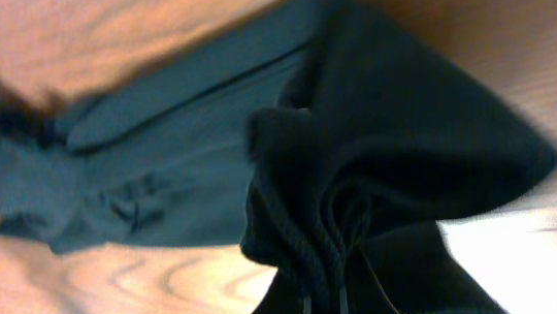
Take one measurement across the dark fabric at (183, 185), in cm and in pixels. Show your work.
Real size ≈ 16.2 cm
Edges: (143, 76), (206, 245)
Apparent size = sqrt((206 - 143)^2 + (245 - 76)^2) = 180 px
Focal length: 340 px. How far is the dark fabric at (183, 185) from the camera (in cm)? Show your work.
Depth = focal length * real size / apparent size = 340 * 16.2 / 180 = 30.6 cm
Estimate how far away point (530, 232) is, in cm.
21.1
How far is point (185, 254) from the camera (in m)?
0.35
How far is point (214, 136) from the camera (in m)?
0.26
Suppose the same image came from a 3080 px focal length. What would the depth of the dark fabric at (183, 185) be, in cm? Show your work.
Depth = focal length * real size / apparent size = 3080 * 16.2 / 180 = 277.2 cm
